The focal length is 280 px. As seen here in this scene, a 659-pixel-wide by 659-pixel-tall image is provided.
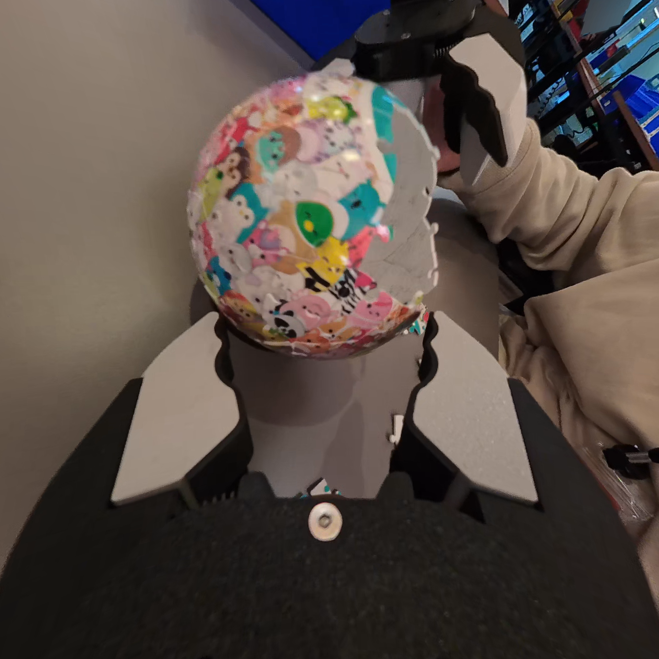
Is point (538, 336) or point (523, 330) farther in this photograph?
point (523, 330)

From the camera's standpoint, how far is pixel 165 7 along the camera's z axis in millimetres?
226

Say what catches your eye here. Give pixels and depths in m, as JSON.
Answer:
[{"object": "puzzle ball", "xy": [299, 221], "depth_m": 0.084}, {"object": "cream sleeve", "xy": [556, 221], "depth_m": 0.368}]

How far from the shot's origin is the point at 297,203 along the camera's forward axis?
0.083 metres

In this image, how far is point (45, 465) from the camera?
0.117 m

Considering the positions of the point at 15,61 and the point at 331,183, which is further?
the point at 15,61

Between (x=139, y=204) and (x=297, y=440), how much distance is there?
177mm

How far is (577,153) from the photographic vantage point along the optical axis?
2439 mm

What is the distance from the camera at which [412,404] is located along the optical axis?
0.077 meters

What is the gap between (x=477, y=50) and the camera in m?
0.149

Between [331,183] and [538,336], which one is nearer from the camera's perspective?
[331,183]

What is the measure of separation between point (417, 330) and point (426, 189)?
0.192 metres

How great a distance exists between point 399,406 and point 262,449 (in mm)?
121

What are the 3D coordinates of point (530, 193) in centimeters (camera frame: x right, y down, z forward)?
(24.7, -16.7, 33.9)

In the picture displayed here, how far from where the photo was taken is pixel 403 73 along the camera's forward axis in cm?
18.0

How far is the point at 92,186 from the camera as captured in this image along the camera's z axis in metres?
0.158

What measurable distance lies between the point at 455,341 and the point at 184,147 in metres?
0.223

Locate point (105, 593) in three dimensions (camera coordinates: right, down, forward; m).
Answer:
(-0.033, 0.039, 0.041)
